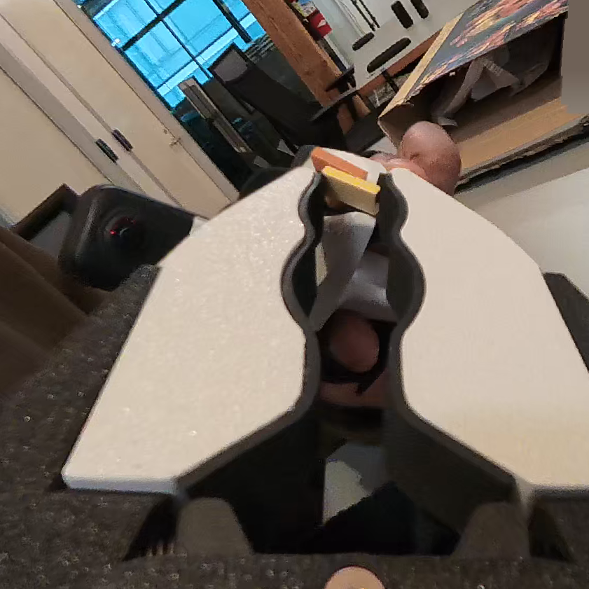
Straight-line distance, the point at (3, 244) to the point at (227, 375) in centimetres? Roughly is fine. It comes to 36 centimetres.
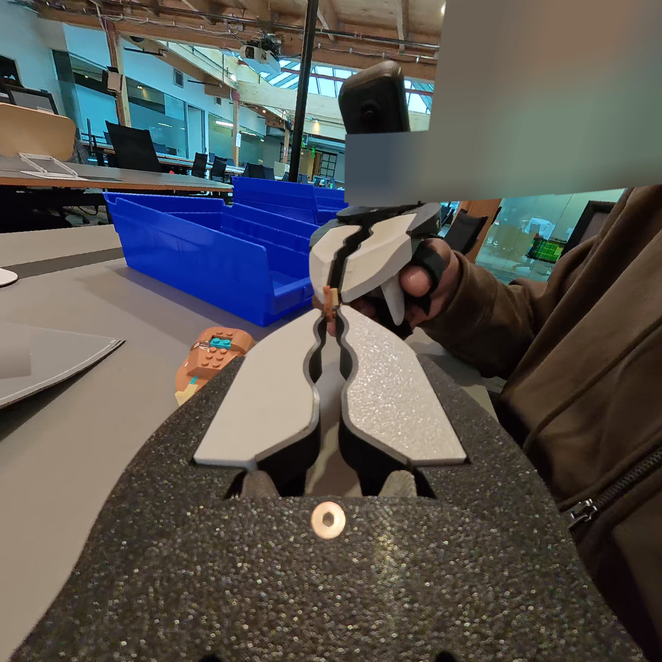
Straight-line distance, the point at (379, 427) to the point at (581, 228) in centimetres? Roughly is fine. It comes to 98 centimetres.
